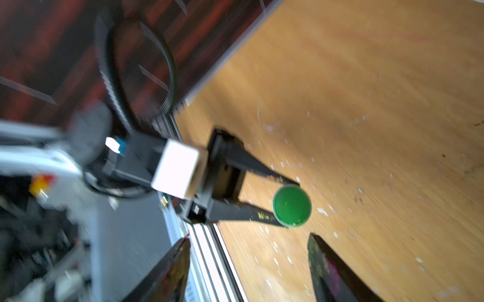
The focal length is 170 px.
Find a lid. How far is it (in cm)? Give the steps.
Pixel: (291, 205)
Edge pixels: (272, 206), (311, 206)
Size in pixels = 311 - 272 = 39 px
True size ~ 3.2 cm
Distance from the camera = focal length * true size / size in pixels = 170 * 3.2 / 39 = 13.9 cm
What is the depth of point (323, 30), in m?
0.458
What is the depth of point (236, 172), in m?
0.200
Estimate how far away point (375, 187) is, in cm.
31.2
